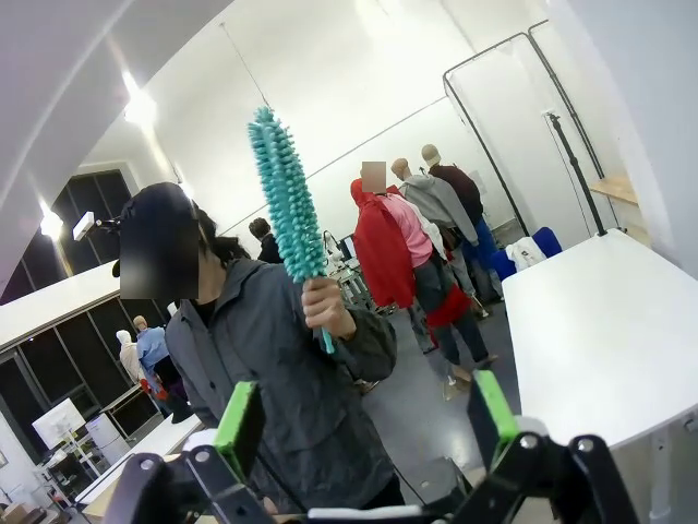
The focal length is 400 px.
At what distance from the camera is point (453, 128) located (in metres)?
4.094

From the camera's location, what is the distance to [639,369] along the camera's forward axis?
0.671 metres

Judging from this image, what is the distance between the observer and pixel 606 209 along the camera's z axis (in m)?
2.627

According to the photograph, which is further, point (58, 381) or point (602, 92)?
point (58, 381)

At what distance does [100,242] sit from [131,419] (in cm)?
281.5

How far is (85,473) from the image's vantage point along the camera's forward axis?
381.5 centimetres

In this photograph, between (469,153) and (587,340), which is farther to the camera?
(469,153)

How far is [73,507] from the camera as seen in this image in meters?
3.490

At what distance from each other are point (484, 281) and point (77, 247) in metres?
5.571

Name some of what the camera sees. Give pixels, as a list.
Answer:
- teal duster (286, 209)

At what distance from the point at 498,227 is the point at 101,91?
4.139 m

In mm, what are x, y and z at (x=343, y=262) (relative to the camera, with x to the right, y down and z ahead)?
(-75, -142, 5008)

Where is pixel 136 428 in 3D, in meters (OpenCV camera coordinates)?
(-3.353, 2.445, 5.265)

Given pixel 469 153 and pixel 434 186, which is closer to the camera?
pixel 434 186

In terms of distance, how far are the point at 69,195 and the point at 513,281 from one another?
5.953 m

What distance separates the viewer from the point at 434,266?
2431mm

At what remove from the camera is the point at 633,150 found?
42.42 inches

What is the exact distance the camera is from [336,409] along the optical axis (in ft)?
2.630
